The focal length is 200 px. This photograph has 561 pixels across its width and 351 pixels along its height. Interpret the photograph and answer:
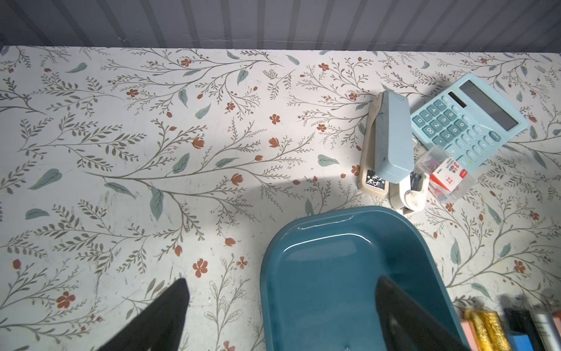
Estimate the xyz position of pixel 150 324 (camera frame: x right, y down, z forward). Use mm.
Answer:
(-45, 48, 68)

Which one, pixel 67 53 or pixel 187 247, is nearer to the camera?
pixel 187 247

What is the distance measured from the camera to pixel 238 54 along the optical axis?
34.3 centimetres

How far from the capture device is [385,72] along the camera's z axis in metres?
0.373

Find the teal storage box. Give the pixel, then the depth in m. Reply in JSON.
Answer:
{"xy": [333, 289], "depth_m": 0.223}

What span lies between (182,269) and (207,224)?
50 mm

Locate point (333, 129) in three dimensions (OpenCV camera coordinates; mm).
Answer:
(85, -67, 310)

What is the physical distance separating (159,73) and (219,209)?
23.1 cm

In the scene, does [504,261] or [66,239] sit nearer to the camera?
[66,239]

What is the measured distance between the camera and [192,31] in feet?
1.080

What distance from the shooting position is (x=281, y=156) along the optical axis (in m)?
0.282

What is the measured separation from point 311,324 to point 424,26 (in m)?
0.508

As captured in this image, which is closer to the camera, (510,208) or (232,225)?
(232,225)

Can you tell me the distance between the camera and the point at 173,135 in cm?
27.3

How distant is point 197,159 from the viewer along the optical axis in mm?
265

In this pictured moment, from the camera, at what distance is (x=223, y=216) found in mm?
242

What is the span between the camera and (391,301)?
81 mm

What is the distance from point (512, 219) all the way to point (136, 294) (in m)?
0.503
